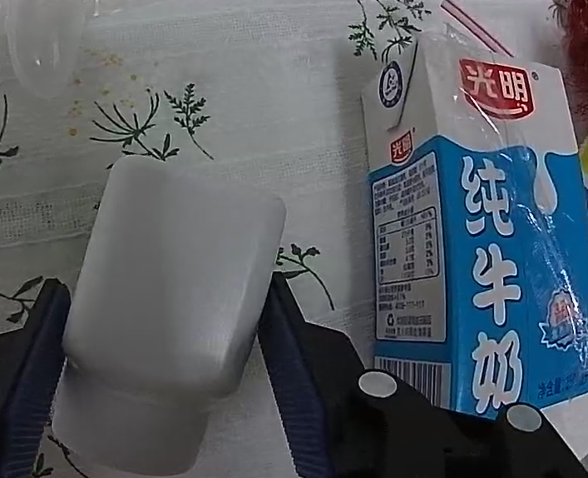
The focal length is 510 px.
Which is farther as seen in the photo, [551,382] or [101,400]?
[551,382]

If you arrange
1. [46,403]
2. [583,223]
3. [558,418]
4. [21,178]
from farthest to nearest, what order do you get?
[558,418], [583,223], [21,178], [46,403]

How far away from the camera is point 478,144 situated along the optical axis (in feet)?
0.451

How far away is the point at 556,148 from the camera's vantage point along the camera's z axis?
0.494 feet

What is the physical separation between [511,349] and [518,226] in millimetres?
34

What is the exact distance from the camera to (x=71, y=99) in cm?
13.8

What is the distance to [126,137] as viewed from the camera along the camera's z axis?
0.468 feet

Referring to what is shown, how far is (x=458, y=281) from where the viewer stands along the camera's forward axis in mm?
127

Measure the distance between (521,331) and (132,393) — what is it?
0.335 ft

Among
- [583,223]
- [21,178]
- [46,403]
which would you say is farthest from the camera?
[583,223]

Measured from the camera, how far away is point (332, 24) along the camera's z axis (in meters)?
0.174

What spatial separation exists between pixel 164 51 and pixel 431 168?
0.089m

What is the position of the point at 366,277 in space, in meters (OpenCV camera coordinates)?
(0.024, 0.013, 0.164)

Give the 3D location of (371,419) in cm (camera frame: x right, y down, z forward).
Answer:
(1.3, 2.8, 7.8)

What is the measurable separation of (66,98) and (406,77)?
0.337ft

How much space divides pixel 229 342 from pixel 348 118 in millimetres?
97

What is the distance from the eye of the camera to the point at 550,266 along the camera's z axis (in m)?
0.142

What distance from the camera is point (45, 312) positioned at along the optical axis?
9.2 centimetres

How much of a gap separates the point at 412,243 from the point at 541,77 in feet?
0.243

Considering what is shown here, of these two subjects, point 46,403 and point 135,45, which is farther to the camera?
point 135,45

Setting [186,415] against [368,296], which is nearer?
[186,415]

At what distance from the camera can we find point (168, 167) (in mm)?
101

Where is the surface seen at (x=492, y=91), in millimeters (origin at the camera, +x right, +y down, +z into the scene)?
(62, -41, 143)
